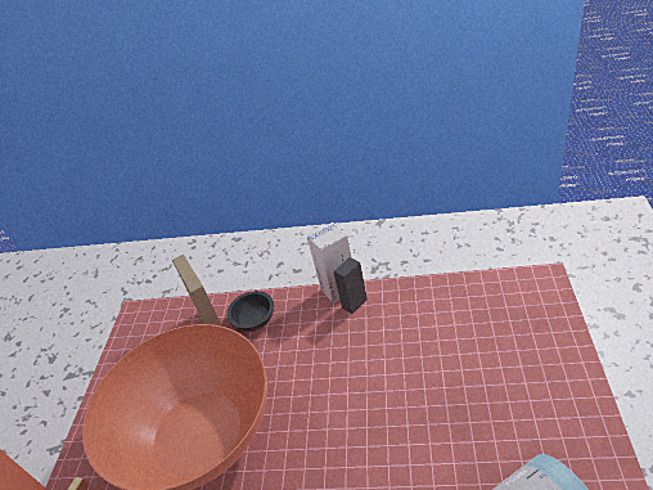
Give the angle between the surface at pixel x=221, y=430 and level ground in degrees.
0 deg
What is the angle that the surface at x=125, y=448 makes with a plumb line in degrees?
41 deg
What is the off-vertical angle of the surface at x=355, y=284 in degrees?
0 deg
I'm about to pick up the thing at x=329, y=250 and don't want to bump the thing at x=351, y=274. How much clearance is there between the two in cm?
0.5 centimetres
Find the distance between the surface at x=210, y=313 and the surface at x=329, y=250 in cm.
13.8 centimetres
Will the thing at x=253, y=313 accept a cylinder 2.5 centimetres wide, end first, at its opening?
Yes
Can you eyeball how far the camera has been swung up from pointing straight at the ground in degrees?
49 deg
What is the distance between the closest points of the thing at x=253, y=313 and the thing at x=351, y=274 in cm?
7.3 centimetres
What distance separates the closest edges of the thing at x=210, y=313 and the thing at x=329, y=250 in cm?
11.7 centimetres
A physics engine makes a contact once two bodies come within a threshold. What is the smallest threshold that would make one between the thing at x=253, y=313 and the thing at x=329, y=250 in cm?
5.5 centimetres
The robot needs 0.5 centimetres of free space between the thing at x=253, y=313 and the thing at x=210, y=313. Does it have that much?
Yes
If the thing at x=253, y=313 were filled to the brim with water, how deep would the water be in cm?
1.3 centimetres
